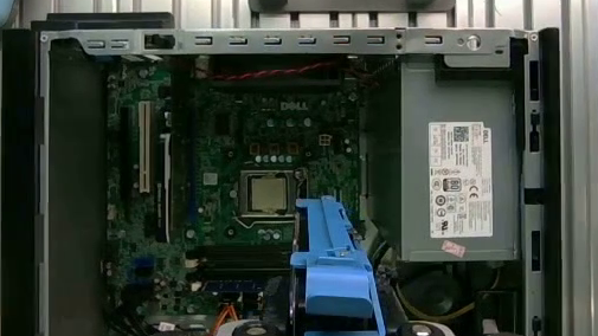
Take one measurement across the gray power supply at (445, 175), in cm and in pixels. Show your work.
Actual size ≈ 12.3 cm
Opposite edges: (444, 76), (447, 259)
Apparent size = √((447 - 444)² + (259 - 76)²) = 183 px
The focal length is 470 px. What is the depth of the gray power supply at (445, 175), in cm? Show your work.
Depth = focal length × actual size / apparent size = 470 × 12.3 / 183 = 31.6 cm
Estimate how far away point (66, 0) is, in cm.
46.8
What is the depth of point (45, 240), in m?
0.299
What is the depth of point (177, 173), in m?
0.391
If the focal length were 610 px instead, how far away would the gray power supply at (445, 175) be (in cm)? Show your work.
Depth = focal length × actual size / apparent size = 610 × 12.3 / 183 = 41.0 cm
